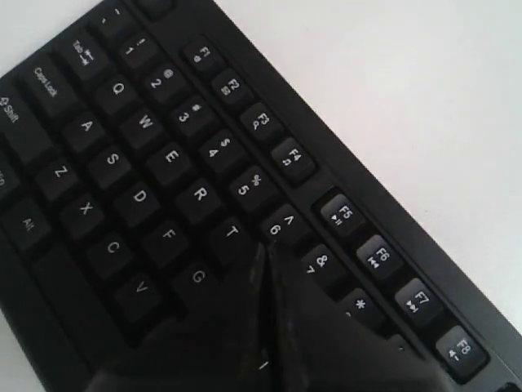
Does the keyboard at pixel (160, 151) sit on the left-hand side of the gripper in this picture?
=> yes
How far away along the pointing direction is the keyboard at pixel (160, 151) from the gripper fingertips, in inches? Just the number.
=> 2.0
